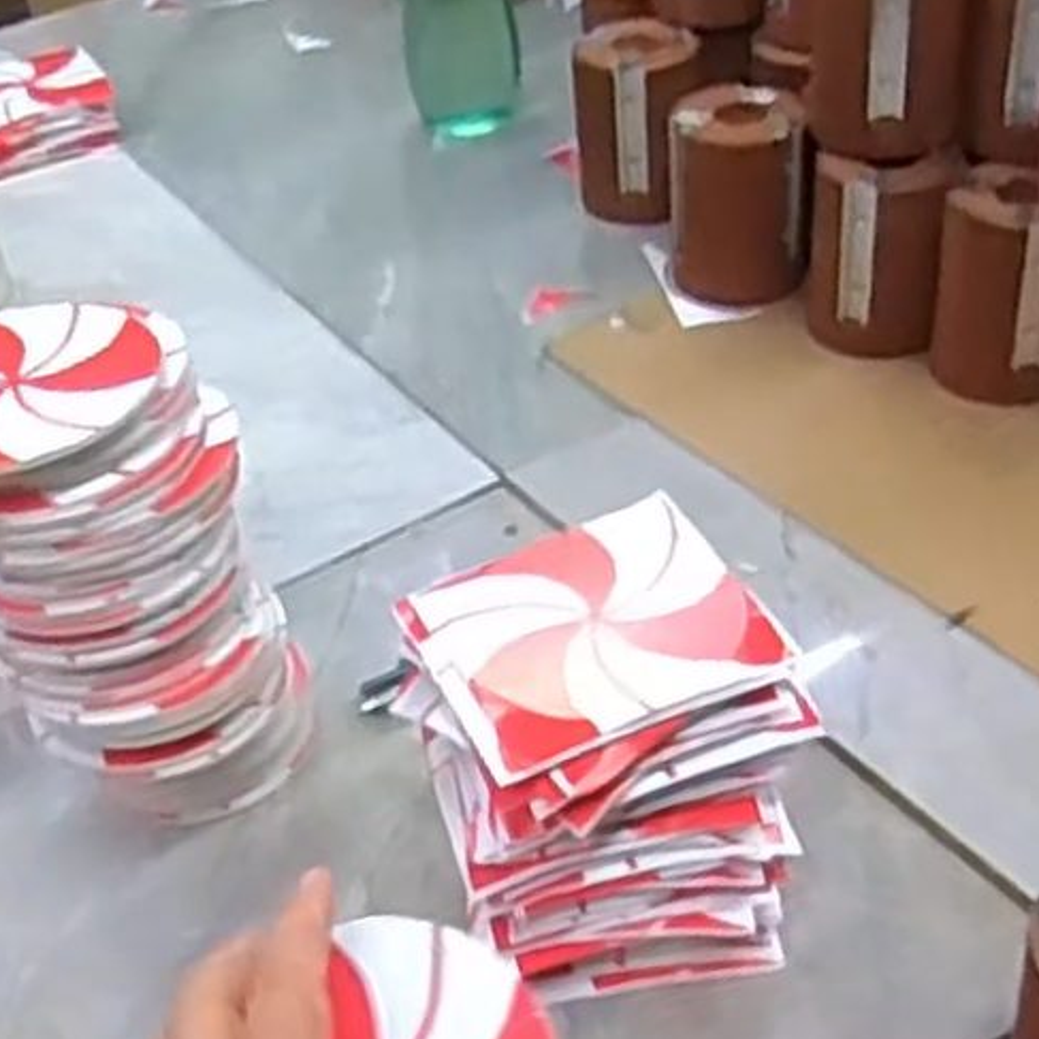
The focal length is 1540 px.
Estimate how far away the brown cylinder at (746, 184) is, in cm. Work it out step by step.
Edges: (737, 84), (737, 312)
Physical span: about 13.2 cm
Apparent span = 312 - 84 = 228 px
Depth = focal length * physical span / apparent span = 1540 * 13.2 / 228 = 89.2 cm
